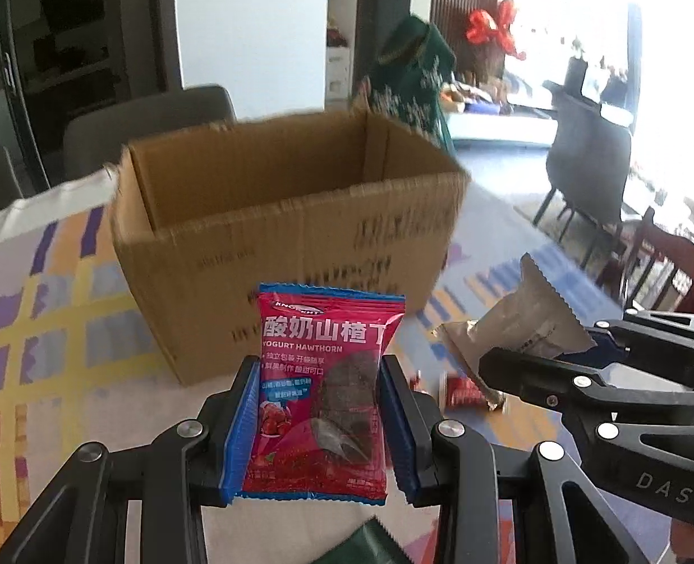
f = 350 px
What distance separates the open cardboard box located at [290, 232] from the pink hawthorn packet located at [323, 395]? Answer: approx. 9.8 cm
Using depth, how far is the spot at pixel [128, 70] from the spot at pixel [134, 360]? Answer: approx. 141.8 cm
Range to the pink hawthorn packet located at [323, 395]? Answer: approx. 10.7 cm
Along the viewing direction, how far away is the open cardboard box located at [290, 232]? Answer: approx. 17.9 cm
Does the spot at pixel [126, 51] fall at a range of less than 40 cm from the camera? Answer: no
